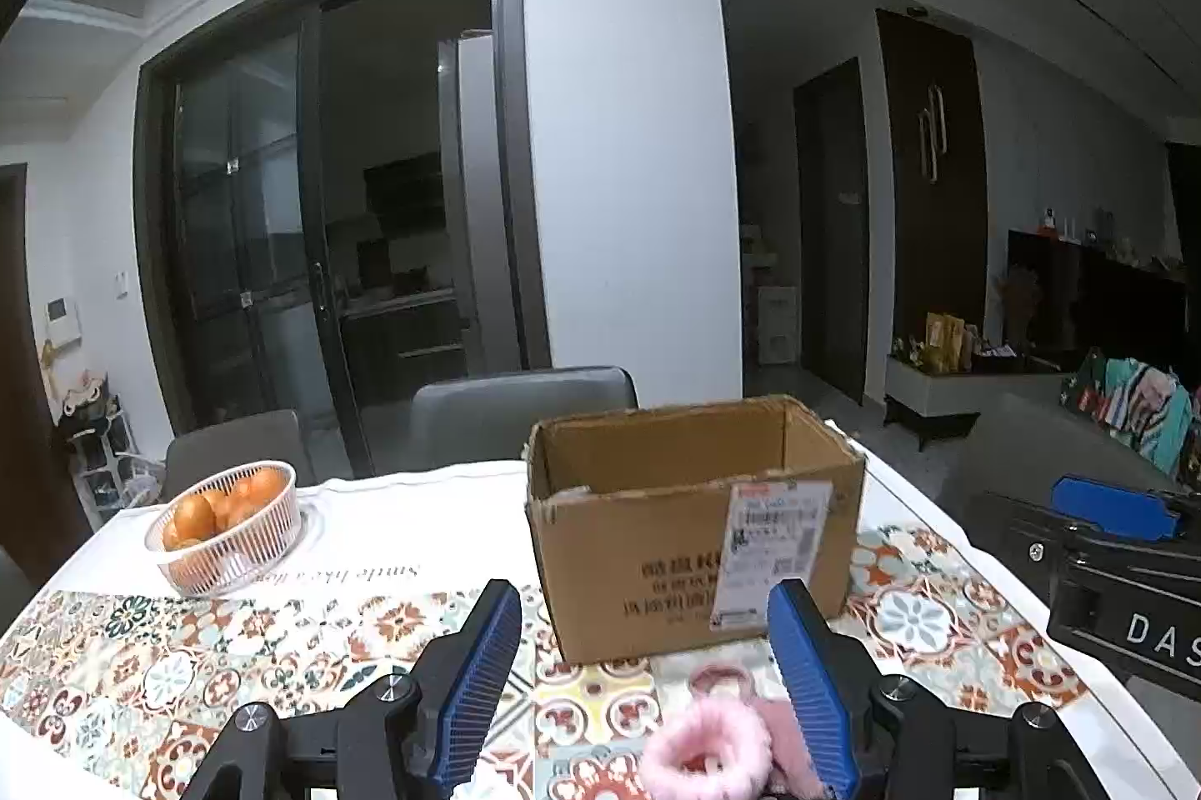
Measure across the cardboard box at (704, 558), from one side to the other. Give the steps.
Actual size ≈ 20.3 cm
Edges: (684, 407), (716, 644)
Size in pixels = sqrt((716 - 684)^2 + (644 - 407)^2) = 239 px
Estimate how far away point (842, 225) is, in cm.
272.6
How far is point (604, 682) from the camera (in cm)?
36.0
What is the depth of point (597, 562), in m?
0.329
